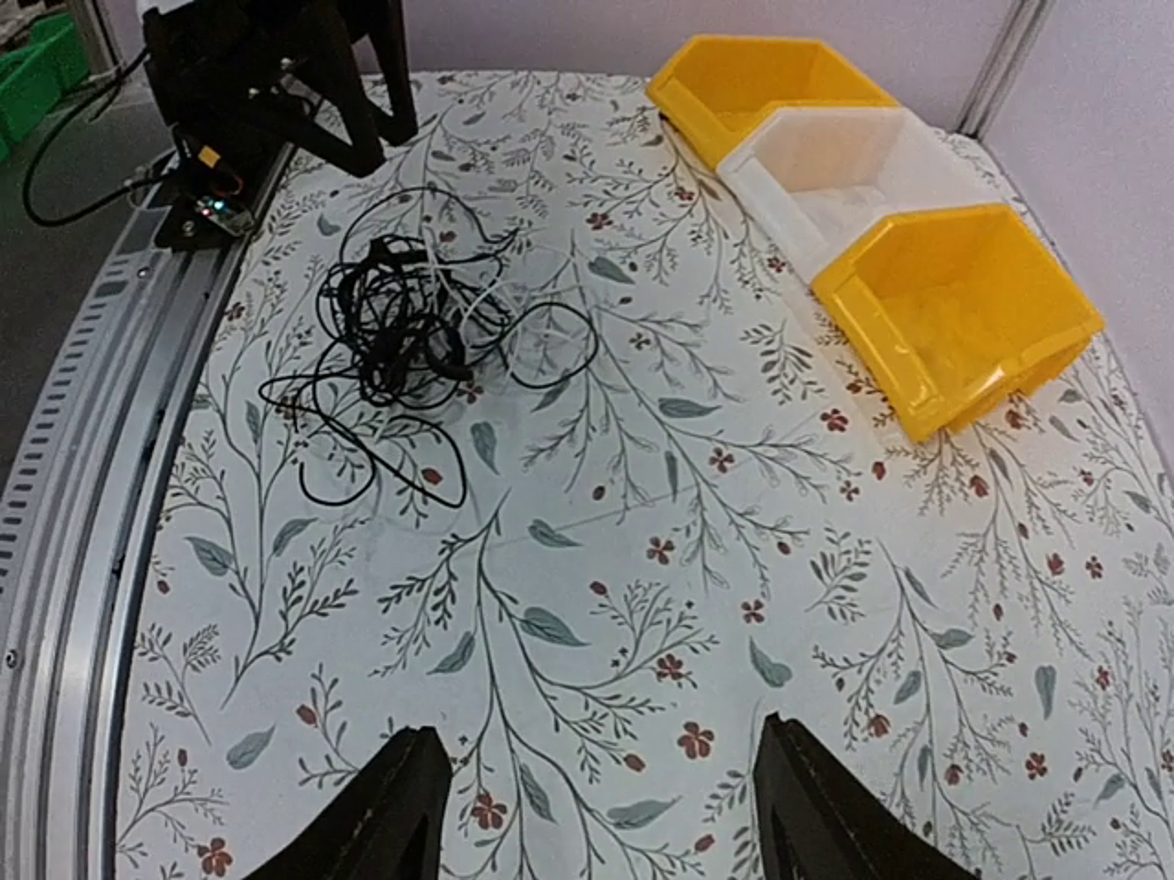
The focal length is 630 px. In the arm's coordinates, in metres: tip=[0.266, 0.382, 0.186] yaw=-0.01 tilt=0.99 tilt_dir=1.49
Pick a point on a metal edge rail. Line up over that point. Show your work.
Metal edge rail: pixel (87, 484)
Going straight down, the gripper lands at: (554, 770)
Gap right in the picture ≈ -0.276 m
Gap up in the picture ≈ 0.122 m
Picture right, in the arm's axes = (cos(yaw), sin(yaw)) = (cos(-0.01), sin(-0.01)) = (1.000, -0.010)
Picture up, in the arm's axes = (-sin(yaw), cos(yaw)) = (0.010, 1.000)
Move = gap right × picture right + gap up × picture up = -0.276 × (1.000, -0.010) + 0.122 × (0.010, 1.000) = (-0.275, 0.125) m
Goal = tip + move = (0.266, 0.382) + (-0.275, 0.125) = (-0.009, 0.507) m
Distance to move = √((-0.275)² + 0.125²) = 0.302 m
Lined up to begin with (within 0.02 m)? 0.302 ≥ 0.02, so no
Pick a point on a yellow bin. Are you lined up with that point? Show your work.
Yellow bin: pixel (951, 301)
Going straight down, the gripper lands at: (554, 770)
Gap right in the picture ≈ 0.291 m
Gap up in the picture ≈ 0.291 m
Picture right, in the arm's axes = (cos(yaw), sin(yaw)) = (cos(-0.01), sin(-0.01)) = (1.000, -0.010)
Picture up, in the arm's axes = (-sin(yaw), cos(yaw)) = (0.010, 1.000)
Move = gap right × picture right + gap up × picture up = 0.291 × (1.000, -0.010) + 0.291 × (0.010, 1.000) = (0.294, 0.288) m
Goal = tip + move = (0.266, 0.382) + (0.294, 0.288) = (0.560, 0.670) m
Distance to move = √(0.294² + 0.288²) = 0.412 m
Lined up (within 0.02 m)? 0.412 ≥ 0.02, so no
